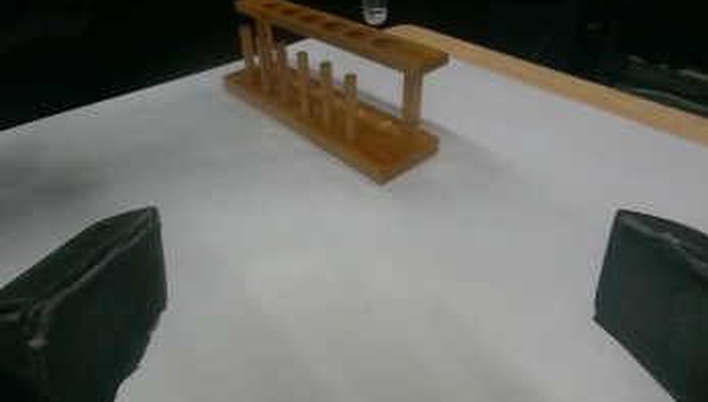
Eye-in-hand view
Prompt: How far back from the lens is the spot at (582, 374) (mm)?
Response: approximately 222 millimeters

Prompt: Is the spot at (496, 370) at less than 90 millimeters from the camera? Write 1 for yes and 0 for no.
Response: 0

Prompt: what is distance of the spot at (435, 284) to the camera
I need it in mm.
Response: approximately 266 millimeters

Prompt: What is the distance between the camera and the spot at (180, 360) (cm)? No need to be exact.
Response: approximately 23 centimeters

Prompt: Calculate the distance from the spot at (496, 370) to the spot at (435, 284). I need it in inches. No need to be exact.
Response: approximately 2 inches

